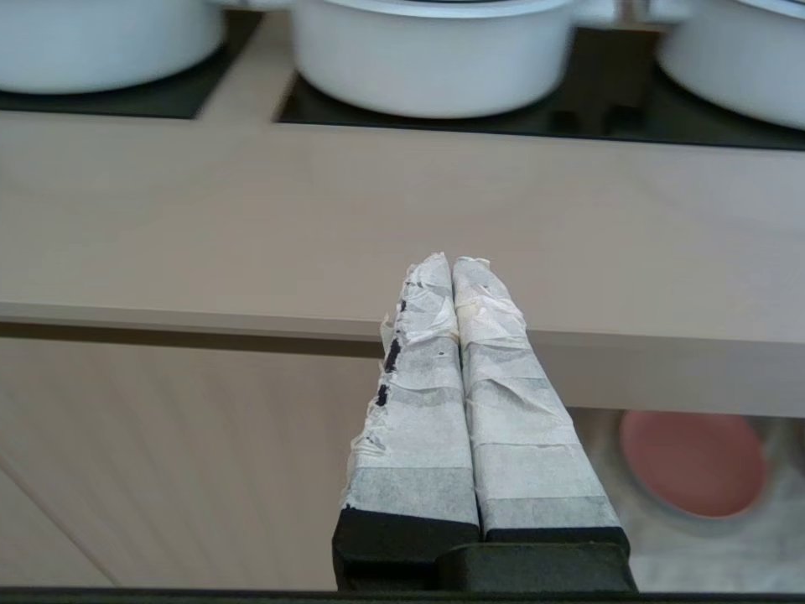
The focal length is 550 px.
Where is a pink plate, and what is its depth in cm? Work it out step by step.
Pixel: (693, 451)
Edge pixels: (628, 462), (765, 468)
Size in the image = √((765 - 628)² + (468 - 462)²) = 137 px
Actual size ≈ 19.1 cm
Distance from the camera = focal length × actual size / size in the image = 550 × 19.1 / 137 = 76.7 cm
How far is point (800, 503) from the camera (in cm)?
74.0
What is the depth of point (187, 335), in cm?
37.9
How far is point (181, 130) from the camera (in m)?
0.527
